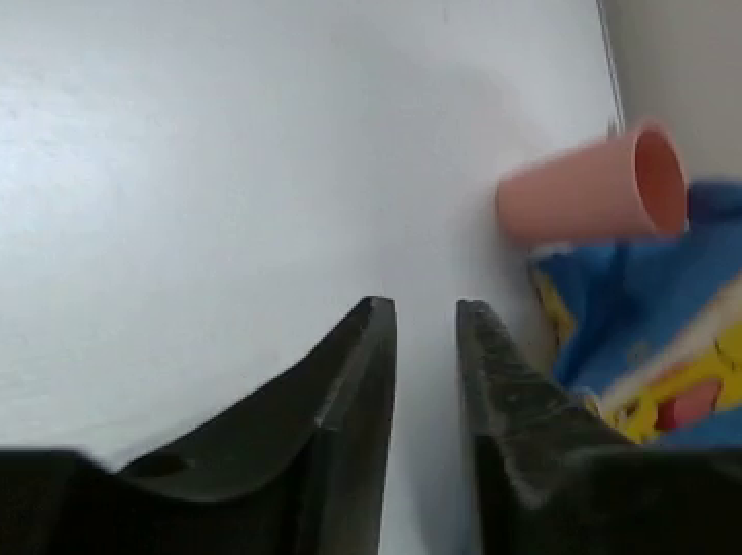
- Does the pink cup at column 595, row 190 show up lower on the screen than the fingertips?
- No.
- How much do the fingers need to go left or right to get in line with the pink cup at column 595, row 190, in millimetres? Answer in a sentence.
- I need to move sideways to line up with the pink cup at column 595, row 190, and the move is 108 mm right.
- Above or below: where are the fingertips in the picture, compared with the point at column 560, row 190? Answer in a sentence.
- In the picture, the fingertips are below the point at column 560, row 190.
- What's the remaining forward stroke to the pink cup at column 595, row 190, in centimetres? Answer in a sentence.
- The approach-axis offset between the TCP and the pink cup at column 595, row 190 is 29.6 cm.
